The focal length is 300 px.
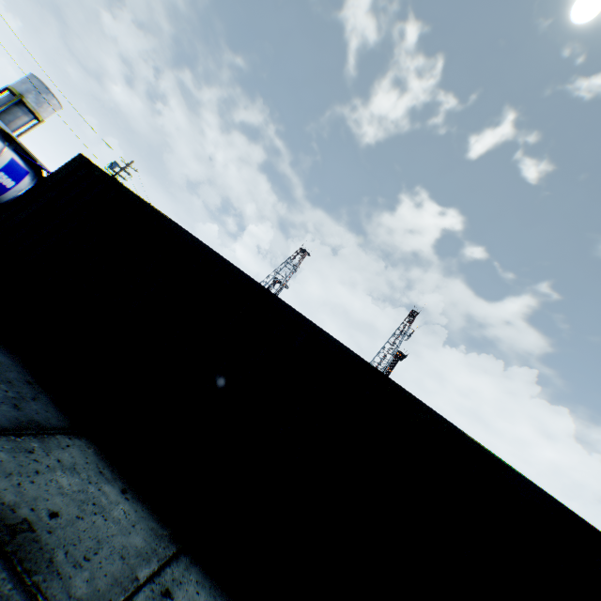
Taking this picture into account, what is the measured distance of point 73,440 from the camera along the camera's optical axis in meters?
3.55

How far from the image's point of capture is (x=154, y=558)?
288 cm

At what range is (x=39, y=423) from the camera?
3365 mm

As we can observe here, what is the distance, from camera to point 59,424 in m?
3.62

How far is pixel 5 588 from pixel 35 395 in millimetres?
2564

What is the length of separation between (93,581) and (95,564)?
0.15m

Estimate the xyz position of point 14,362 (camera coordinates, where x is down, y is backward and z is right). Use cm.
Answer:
(85, -409, -389)

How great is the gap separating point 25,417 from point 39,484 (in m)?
1.01

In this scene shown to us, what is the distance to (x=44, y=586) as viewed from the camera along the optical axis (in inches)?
77.7

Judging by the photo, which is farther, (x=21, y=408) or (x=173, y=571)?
(x=21, y=408)

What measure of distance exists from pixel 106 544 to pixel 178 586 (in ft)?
2.62

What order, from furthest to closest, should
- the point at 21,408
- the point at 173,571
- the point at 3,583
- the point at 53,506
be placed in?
1. the point at 21,408
2. the point at 173,571
3. the point at 53,506
4. the point at 3,583

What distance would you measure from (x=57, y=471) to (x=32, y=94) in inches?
2049

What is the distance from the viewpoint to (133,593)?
2404 mm

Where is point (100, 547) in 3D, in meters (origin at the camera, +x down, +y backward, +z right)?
(2.10, -2.54, -1.69)

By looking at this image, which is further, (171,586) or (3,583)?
(171,586)

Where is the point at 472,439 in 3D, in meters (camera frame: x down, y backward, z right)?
(1.76, -3.79, 2.17)

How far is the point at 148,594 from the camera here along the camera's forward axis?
249cm

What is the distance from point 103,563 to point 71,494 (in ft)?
2.44

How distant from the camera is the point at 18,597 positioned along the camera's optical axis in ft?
5.95

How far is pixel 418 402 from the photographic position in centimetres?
398

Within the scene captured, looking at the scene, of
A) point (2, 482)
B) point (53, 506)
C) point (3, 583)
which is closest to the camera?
point (3, 583)

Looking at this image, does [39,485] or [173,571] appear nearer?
[39,485]
